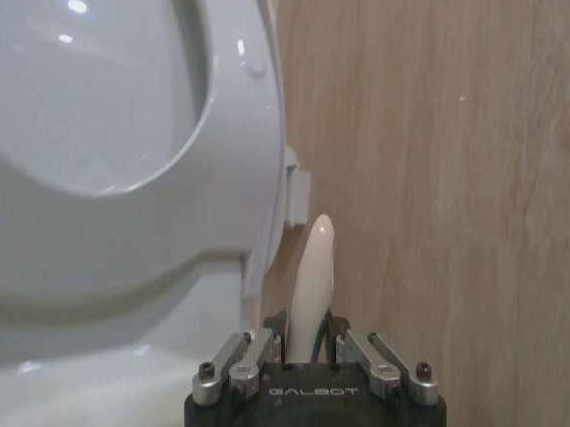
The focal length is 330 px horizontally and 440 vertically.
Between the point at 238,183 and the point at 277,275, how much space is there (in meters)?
0.484

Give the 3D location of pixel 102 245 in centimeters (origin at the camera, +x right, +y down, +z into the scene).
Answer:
(-15.0, 2.0, 26.8)

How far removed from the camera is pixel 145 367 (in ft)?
0.984

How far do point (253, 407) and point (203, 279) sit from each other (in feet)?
0.776

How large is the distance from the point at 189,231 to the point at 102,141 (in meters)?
0.112

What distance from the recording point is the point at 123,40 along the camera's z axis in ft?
1.140

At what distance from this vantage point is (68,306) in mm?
271

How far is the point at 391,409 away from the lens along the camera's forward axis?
4.39 inches

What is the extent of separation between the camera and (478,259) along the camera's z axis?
48.7 cm

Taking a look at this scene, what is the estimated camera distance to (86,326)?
0.287 metres

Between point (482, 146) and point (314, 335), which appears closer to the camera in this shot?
point (314, 335)

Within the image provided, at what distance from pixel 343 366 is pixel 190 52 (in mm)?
315

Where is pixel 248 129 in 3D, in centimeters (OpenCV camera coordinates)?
(-3.9, -6.7, 35.0)

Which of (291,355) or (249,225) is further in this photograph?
(249,225)

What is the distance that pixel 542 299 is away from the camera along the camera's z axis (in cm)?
42.6

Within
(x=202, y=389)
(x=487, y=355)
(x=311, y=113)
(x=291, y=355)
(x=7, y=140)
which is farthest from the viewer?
(x=311, y=113)

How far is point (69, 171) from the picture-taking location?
308 mm

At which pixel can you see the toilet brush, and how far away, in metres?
(308, 281), 0.189 metres
